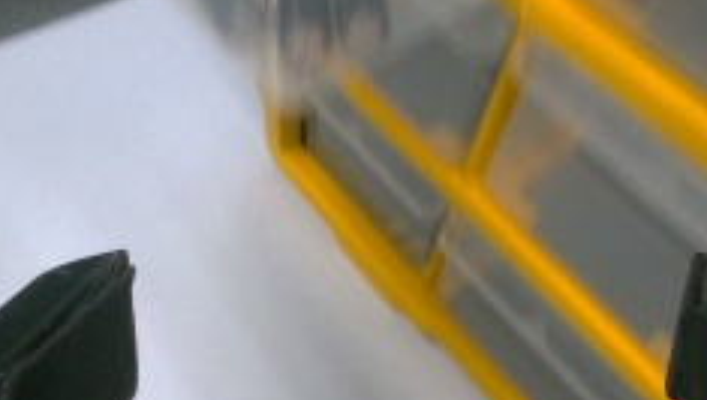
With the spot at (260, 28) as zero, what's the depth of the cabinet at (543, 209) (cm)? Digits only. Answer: 8.0
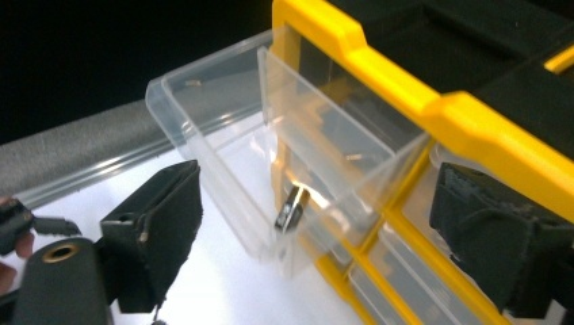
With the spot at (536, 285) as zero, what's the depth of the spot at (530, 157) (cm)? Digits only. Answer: 4.5
